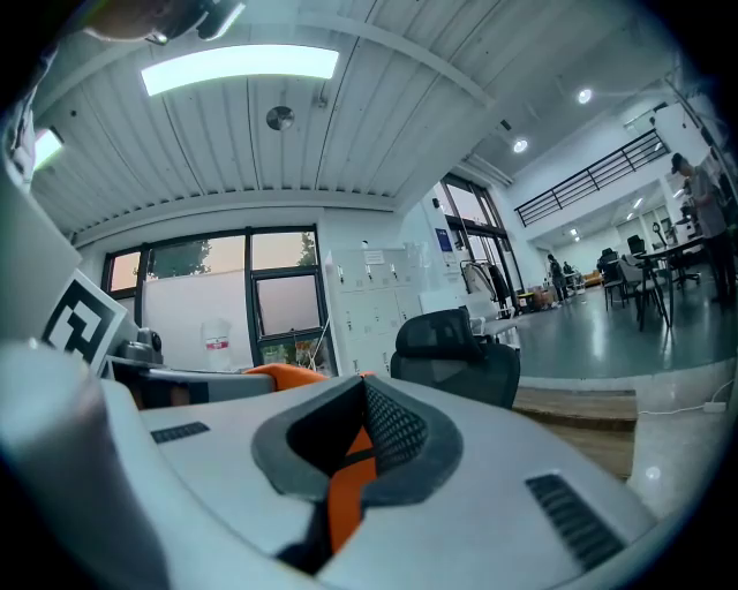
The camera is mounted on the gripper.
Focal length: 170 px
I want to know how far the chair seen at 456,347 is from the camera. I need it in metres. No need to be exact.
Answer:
0.51 metres
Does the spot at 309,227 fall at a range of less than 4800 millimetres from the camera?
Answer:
yes
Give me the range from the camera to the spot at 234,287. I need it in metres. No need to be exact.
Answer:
1.85 metres
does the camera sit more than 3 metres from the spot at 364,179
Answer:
no
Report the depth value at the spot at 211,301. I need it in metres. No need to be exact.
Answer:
1.72 metres
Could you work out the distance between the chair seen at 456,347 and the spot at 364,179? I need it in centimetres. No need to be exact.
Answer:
231 centimetres
